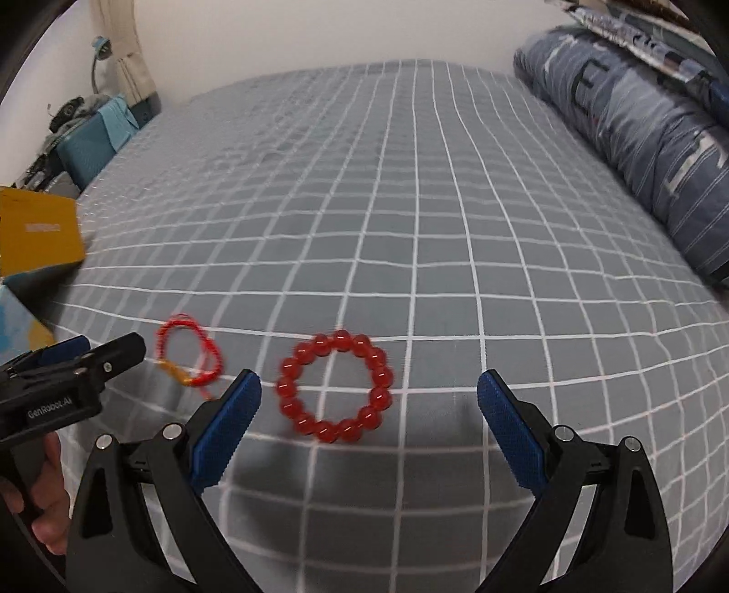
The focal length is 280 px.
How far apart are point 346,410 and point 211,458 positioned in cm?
10.2

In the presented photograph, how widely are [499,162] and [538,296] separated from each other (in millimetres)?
268

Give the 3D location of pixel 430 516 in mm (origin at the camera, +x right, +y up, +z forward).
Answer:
(31, -118, 116)

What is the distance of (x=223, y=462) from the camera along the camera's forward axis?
0.231 feet

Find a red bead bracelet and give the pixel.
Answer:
(335,388)

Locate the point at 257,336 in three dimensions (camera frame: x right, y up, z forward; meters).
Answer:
(-0.084, -0.029, 0.193)

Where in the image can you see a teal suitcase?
(86, 146)

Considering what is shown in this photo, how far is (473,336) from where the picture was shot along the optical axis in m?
0.184

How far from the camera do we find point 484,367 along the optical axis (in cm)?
16.9

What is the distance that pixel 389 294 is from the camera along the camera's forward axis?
21.2 cm

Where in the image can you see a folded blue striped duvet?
[646,136]

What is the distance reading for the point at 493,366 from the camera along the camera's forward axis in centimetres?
16.9

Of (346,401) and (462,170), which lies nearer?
(346,401)

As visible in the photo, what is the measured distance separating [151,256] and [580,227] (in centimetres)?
52.1

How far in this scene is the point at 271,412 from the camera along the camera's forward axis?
0.519 feet

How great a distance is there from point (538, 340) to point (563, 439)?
0.133 m

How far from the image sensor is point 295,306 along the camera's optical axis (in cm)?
20.8

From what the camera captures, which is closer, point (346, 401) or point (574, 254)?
point (346, 401)

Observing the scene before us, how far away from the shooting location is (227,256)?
25.2cm

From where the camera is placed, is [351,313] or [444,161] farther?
[444,161]
